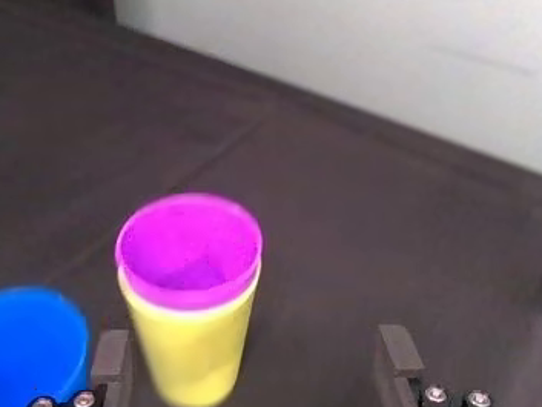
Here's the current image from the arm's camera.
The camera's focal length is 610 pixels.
Question: Is the blue cup further back in the scene than point (309, 180)? Return a boolean. Answer "missing" if you can't see it.
Answer: false

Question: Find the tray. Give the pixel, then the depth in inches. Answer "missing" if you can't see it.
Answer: missing

Question: Find the yellow cup and give the pixel. Answer "missing" if you can't see it.
Answer: (186, 352)

Question: Could you tell me how far apart point (17, 140) and point (267, 59) really are, in inches? Number only.
Answer: 20.2

Question: Locate a purple cup and estimate the distance from the camera (inches). Answer "missing" if you can't see it.
Answer: (189, 251), 11.9 inches

Question: i need the depth for point (154, 151)
In inches, please. Number only.
Answer: 18.8

